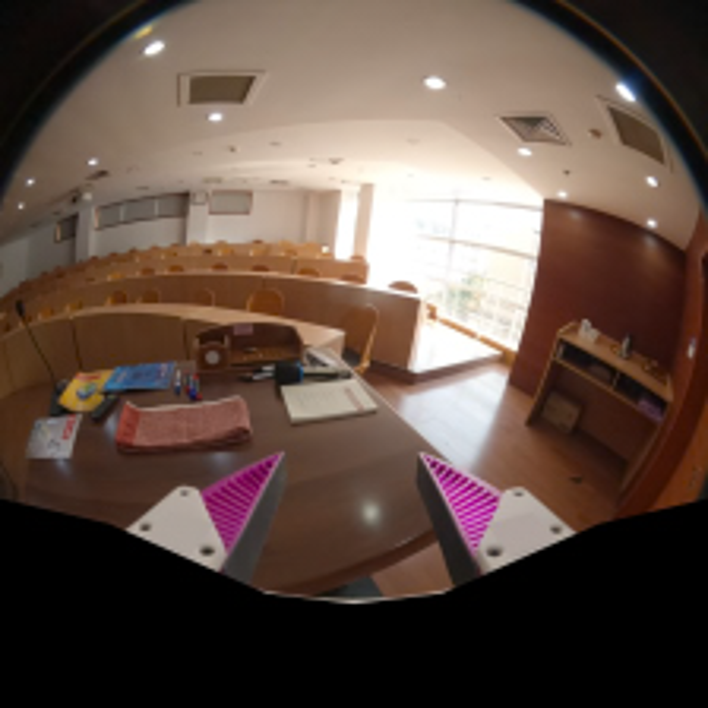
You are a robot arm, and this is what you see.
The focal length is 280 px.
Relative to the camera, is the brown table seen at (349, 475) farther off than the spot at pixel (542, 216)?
No
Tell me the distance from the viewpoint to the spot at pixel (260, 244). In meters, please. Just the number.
5.247
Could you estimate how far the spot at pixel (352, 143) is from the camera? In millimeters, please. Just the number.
2402
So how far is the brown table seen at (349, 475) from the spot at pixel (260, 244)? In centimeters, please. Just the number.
566.8
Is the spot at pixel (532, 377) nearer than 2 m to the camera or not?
No
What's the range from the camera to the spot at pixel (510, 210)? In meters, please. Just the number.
3.519
